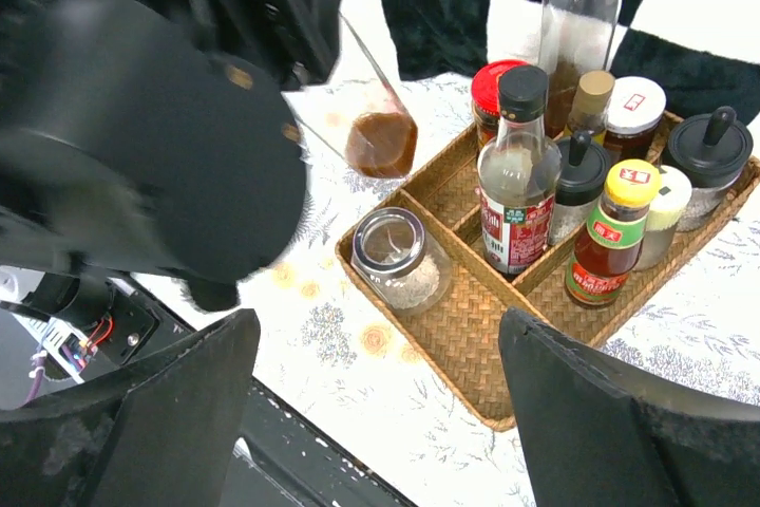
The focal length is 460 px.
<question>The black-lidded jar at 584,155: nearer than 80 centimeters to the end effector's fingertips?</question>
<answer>Yes</answer>
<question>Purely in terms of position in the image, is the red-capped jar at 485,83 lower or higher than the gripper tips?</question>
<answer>Higher</answer>
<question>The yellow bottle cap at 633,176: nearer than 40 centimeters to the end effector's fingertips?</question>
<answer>Yes</answer>
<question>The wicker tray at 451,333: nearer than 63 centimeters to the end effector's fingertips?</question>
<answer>Yes</answer>
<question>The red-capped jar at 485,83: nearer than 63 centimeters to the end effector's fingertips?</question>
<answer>Yes</answer>
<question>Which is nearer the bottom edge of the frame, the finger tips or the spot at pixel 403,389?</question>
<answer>The spot at pixel 403,389</answer>
